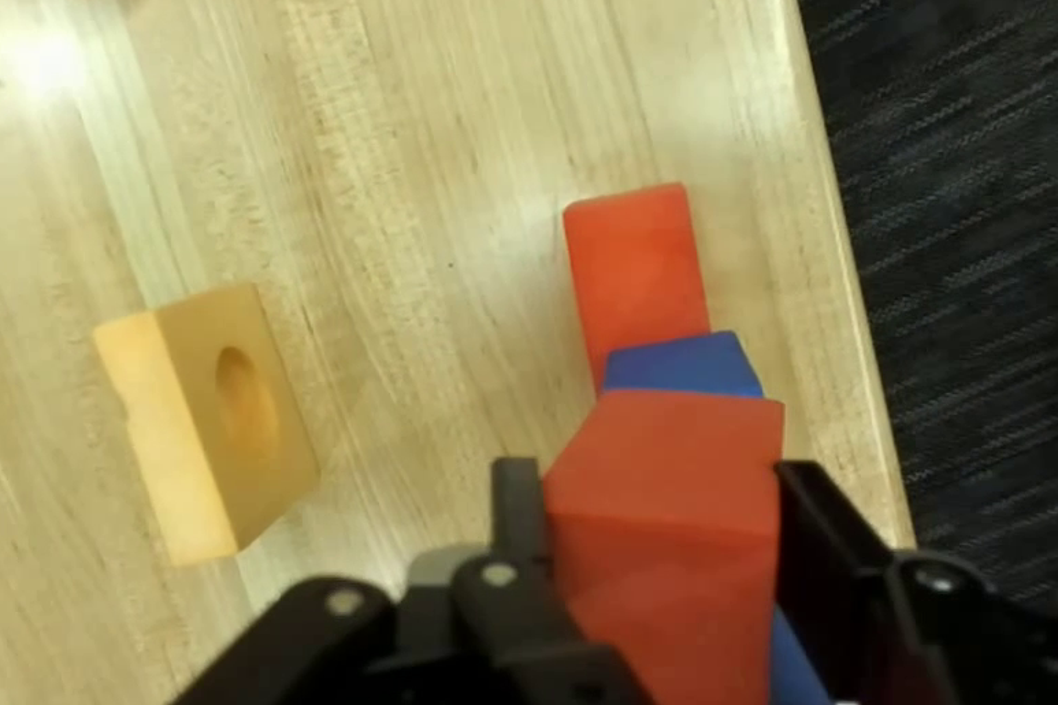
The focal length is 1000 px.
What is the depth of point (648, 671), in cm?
15.4
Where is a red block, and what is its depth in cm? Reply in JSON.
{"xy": [633, 241], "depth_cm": 28.7}
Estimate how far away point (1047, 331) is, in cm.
124.5
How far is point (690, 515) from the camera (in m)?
0.149
